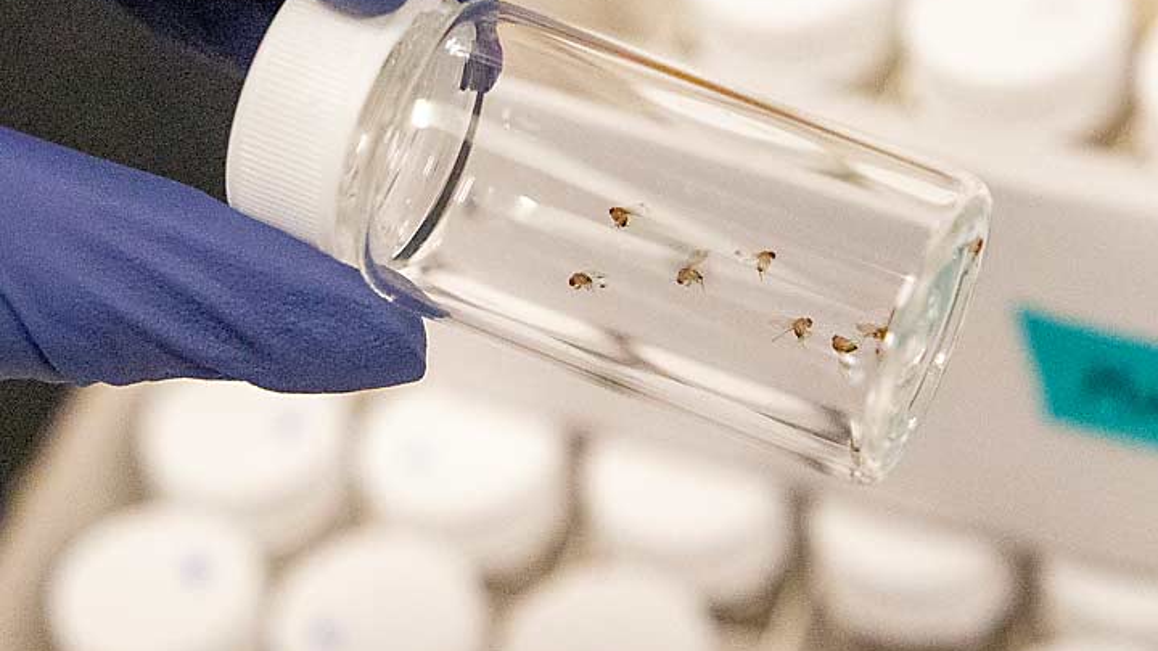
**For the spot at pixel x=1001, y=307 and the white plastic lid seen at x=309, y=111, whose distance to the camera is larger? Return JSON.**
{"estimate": "spot at pixel x=1001, y=307"}

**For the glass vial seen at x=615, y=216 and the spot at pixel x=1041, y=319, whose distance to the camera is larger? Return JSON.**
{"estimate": "spot at pixel x=1041, y=319"}

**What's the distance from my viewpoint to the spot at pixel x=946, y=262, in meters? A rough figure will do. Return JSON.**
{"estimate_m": 0.26}

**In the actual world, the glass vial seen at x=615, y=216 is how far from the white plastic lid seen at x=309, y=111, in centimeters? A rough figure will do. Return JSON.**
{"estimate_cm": 3}

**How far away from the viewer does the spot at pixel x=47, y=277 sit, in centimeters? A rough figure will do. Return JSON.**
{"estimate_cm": 26}

